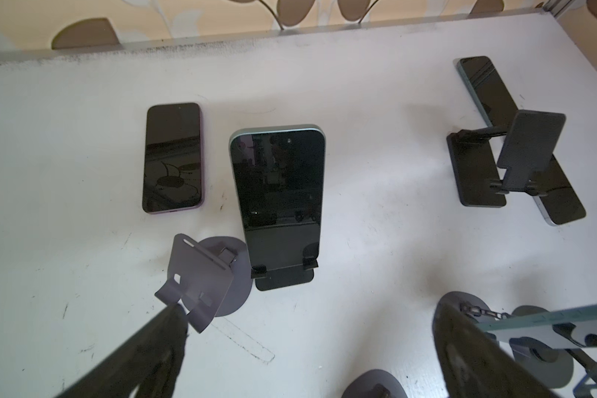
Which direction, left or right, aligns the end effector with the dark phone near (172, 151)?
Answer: For the dark phone near (172, 151), it's left.
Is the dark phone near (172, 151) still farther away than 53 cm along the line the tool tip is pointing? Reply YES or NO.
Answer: NO.
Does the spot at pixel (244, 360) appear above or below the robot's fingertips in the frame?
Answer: The spot at pixel (244, 360) appears below the robot's fingertips in the frame.
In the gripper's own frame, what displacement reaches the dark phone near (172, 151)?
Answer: It's 18.6 cm left, 3.7 cm down and 24.6 cm forward.
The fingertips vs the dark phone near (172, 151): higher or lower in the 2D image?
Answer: In the 2D image, the fingertips appear lower than the dark phone near (172, 151).
